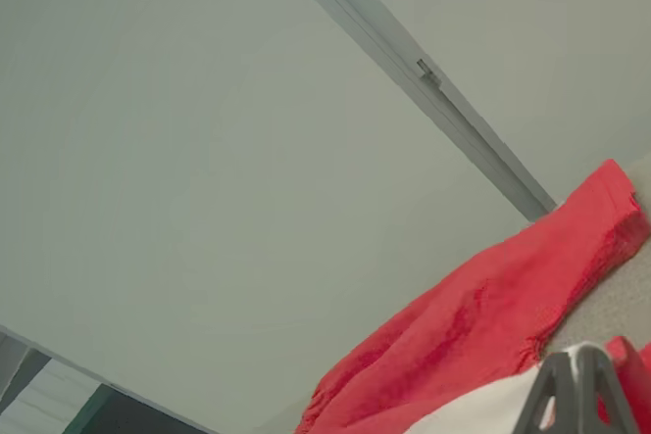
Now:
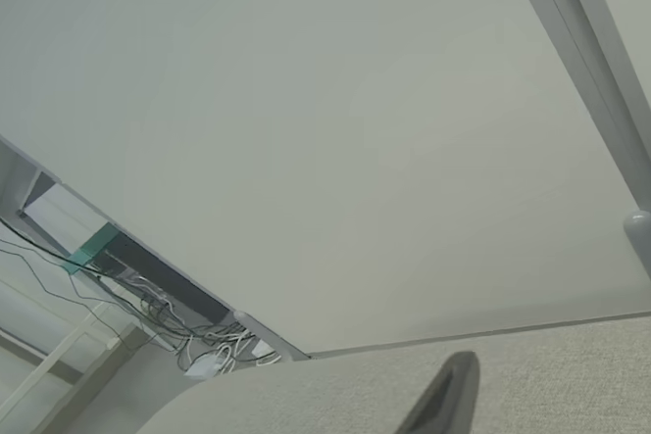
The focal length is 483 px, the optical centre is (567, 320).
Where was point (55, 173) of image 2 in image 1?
[49, 348]
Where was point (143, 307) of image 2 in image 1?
out of view
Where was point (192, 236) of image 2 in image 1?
[183, 370]
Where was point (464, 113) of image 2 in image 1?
[395, 189]
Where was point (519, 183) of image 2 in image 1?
[444, 228]
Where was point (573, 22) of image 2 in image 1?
[450, 111]
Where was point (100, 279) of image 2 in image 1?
out of view
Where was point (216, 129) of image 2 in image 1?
[206, 261]
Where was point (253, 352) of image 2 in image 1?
out of view
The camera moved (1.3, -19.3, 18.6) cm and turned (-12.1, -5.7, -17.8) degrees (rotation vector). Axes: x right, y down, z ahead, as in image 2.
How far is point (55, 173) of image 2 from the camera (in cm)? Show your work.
Match in image 1: (49, 348)
Lens distortion: too large to triangulate
Depth by eye ≈ 81.6 cm
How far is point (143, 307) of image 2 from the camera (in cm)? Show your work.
Match in image 1: out of view, so can't triangulate
Depth by eye ≈ 180.6 cm
